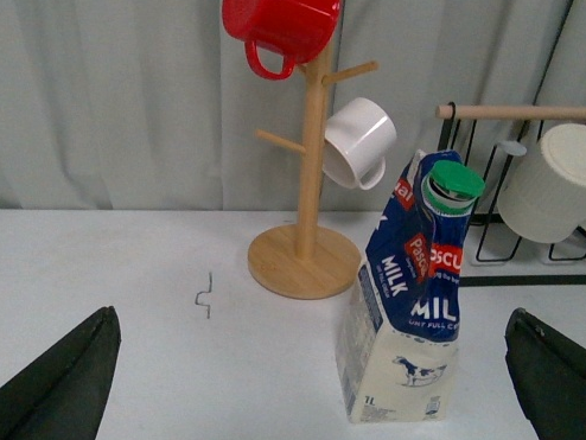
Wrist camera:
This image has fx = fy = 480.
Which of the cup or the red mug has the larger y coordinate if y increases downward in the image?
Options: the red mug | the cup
the cup
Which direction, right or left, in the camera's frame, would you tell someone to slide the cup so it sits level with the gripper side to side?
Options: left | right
left
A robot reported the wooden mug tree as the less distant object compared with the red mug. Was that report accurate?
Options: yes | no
no
